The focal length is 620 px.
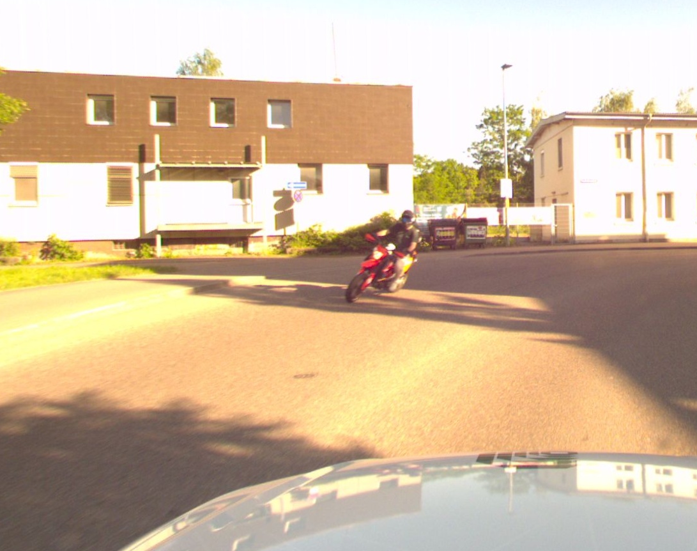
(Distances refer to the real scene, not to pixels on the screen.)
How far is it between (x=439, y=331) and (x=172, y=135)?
2296cm

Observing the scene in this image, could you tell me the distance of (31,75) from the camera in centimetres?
2858

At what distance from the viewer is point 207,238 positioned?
1151 inches

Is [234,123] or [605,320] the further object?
[234,123]

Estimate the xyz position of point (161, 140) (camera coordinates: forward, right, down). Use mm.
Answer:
(28764, -7388, -5723)

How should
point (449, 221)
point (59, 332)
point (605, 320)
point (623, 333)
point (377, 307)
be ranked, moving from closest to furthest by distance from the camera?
point (623, 333) → point (605, 320) → point (59, 332) → point (377, 307) → point (449, 221)

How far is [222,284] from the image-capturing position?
48.1ft

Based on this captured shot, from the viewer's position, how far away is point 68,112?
28.7 m

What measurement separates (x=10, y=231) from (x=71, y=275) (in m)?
14.1

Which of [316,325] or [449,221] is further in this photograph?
[449,221]

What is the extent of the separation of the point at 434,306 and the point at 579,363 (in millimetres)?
4537

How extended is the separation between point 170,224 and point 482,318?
21017mm

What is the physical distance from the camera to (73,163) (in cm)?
2894

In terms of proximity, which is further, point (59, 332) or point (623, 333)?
point (59, 332)

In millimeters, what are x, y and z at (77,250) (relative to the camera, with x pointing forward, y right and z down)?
(29161, -10384, -1141)

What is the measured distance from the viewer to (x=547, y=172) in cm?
3549

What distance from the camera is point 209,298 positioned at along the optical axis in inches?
496

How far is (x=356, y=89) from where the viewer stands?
1124 inches

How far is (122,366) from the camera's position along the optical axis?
7244 mm

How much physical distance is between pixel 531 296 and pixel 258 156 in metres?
19.5

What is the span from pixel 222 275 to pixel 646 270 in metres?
11.3

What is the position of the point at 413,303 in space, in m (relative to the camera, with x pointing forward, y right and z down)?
(11.25, 1.22, 0.49)

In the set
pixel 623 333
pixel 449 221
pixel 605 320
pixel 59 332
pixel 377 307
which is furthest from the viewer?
pixel 449 221
